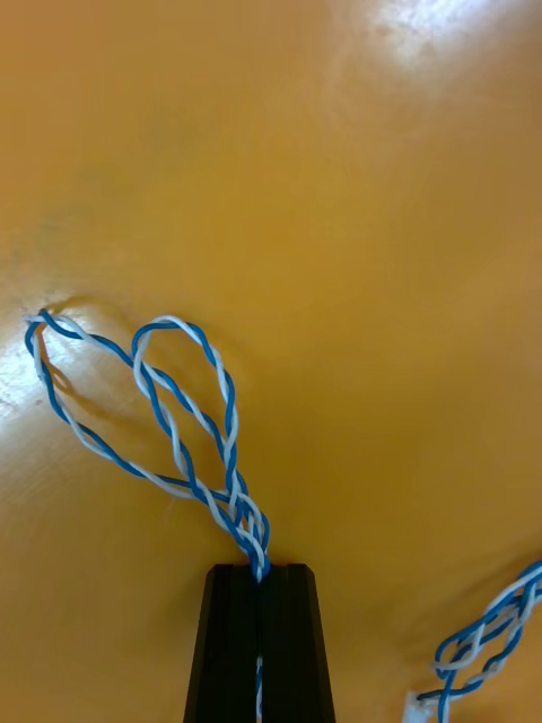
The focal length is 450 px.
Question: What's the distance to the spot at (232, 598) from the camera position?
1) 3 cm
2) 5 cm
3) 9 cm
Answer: 3

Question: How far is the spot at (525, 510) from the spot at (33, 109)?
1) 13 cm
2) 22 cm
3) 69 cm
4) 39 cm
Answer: 1

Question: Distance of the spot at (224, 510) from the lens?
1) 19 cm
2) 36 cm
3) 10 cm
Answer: 3

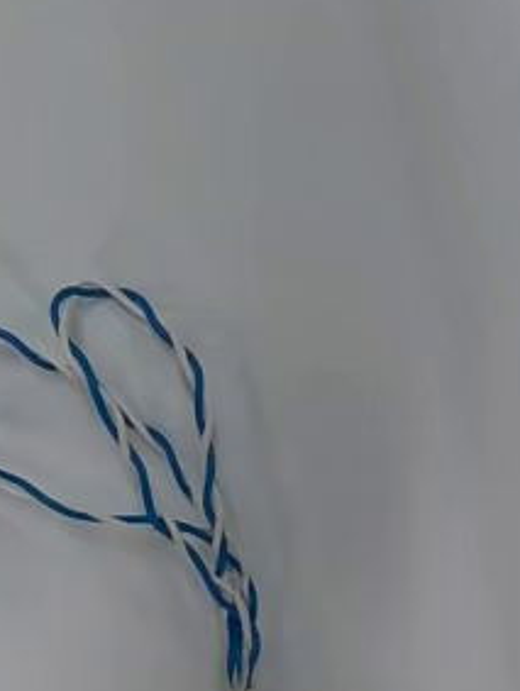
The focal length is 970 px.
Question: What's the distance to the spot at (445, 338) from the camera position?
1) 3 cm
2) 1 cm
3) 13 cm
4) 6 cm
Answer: 3

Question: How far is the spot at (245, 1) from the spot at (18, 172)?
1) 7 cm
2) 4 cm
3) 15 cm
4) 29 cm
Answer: 2

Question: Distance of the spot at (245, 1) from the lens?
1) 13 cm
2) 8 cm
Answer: 1

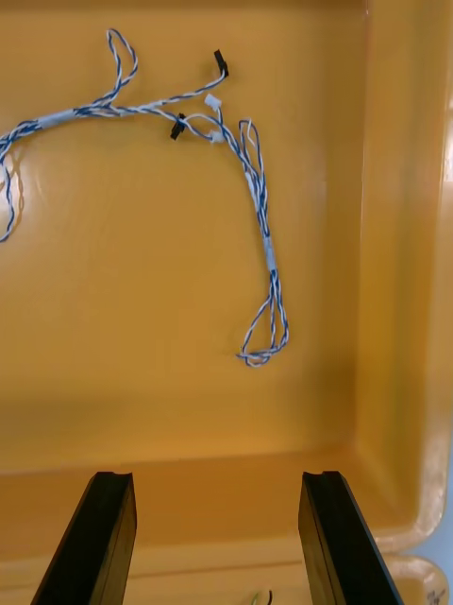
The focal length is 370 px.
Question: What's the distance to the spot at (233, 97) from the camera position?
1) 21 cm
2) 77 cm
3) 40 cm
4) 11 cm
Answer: 1

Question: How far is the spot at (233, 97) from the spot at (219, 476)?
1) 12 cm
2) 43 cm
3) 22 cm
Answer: 3

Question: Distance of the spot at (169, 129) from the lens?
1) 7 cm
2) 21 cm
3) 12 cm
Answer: 2

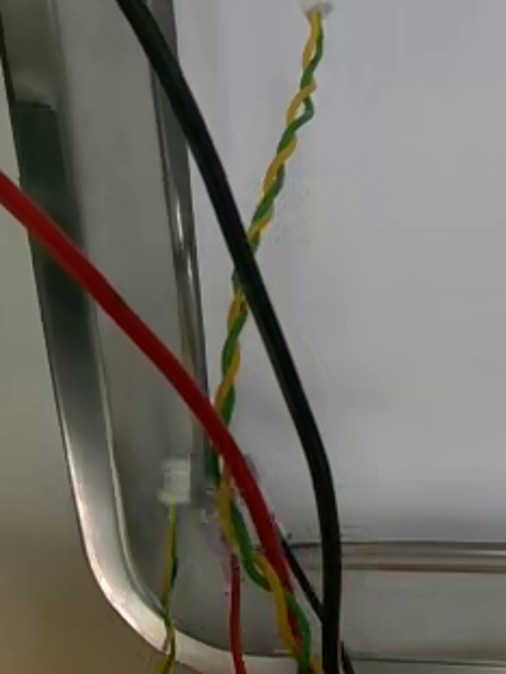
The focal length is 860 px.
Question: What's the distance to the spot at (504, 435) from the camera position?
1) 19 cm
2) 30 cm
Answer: 1

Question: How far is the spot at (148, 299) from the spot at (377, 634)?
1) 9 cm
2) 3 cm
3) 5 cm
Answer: 1

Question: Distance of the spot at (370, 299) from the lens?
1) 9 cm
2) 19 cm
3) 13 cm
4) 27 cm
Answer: 2

